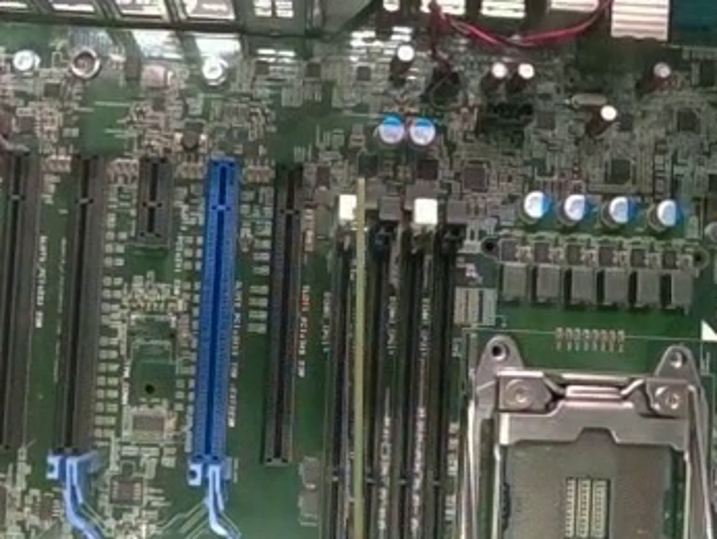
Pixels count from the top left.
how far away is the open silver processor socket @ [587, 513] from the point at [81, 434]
Around 6.2 in.
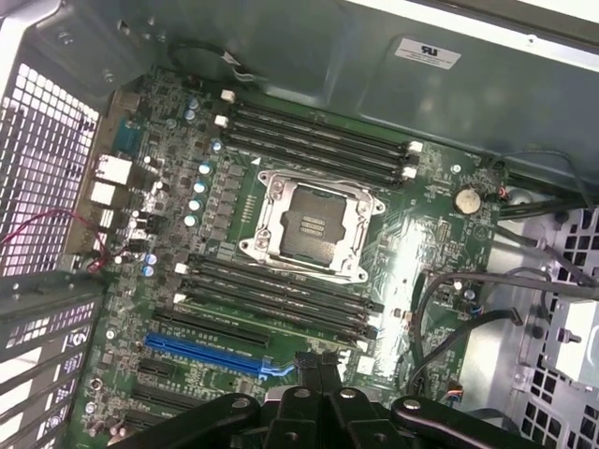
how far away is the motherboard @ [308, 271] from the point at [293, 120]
Around 4.7 in.
